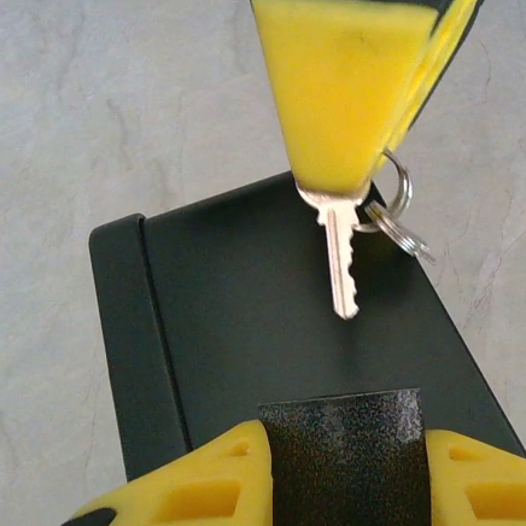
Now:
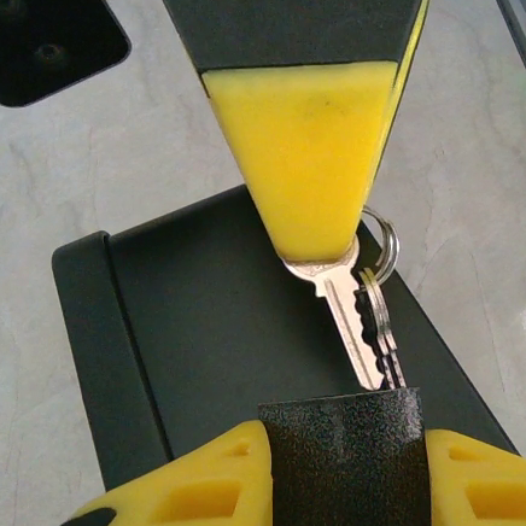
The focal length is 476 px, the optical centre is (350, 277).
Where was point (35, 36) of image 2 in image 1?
moved
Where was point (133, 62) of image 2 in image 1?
[226, 30]
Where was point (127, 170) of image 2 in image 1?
[213, 134]
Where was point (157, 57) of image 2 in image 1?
[249, 26]
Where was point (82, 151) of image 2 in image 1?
[172, 112]
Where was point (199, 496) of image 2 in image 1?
on the gripper
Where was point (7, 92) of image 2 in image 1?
moved
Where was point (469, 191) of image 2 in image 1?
out of view
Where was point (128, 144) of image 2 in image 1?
[216, 108]
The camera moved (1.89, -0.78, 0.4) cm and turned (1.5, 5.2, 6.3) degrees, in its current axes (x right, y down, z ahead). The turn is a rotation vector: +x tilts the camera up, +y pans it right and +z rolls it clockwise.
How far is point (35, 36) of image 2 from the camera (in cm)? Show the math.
Same point in image 1: it moved, so can't triangulate
Estimated depth ≈ 12.5 cm
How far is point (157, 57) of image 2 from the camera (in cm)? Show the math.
Same point in image 1: (249, 26)
Lens distortion: small
Without the rotation = (249, 26) rotated by (-1.5, -5.2, -6.3) degrees = (178, 50)
Parallax in x = 178 − 157 = 21 px
Pixels from centre = 178 − 350 = -172 px
Depth = (focal length × move right − pixels from centre × move ahead) ÷ parallax = (476 × 1.89 − (-172) × 0.4) ÷ 21 = (899.64 − (-68.8)) ÷ 21 = 968.44 ÷ 21 = 46.1 cm
